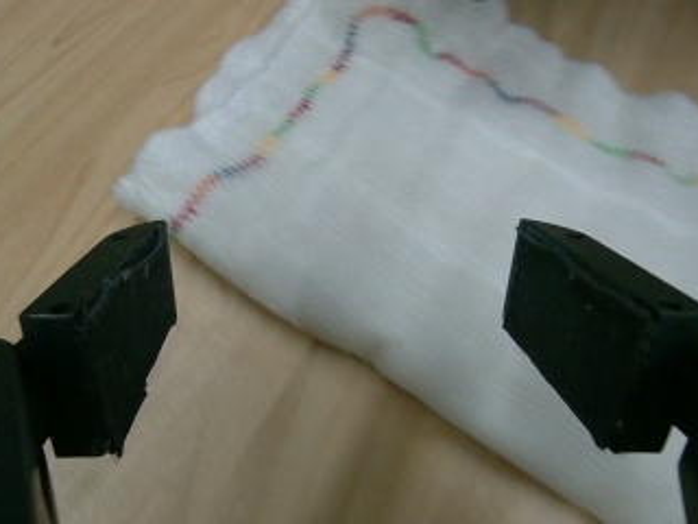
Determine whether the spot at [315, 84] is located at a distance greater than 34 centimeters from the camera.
no
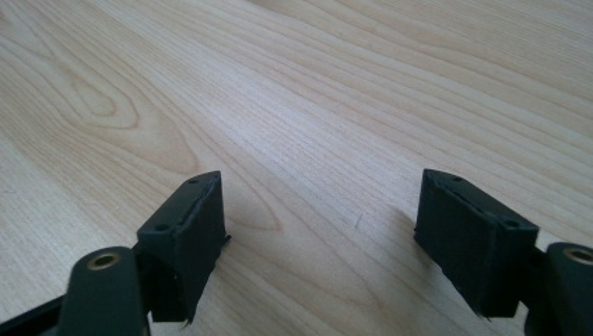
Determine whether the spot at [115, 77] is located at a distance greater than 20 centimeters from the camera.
no
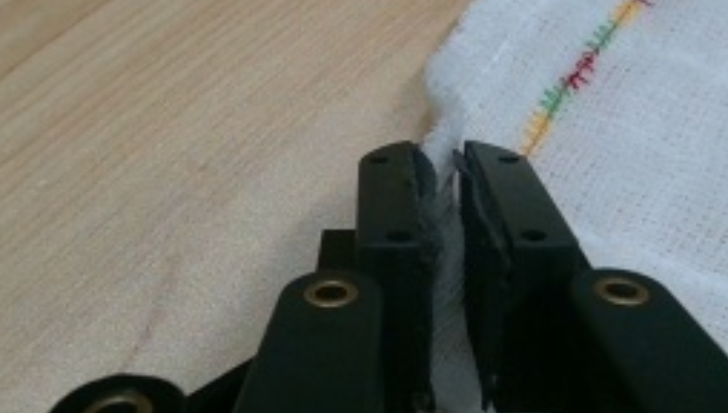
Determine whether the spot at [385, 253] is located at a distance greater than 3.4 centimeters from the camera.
yes
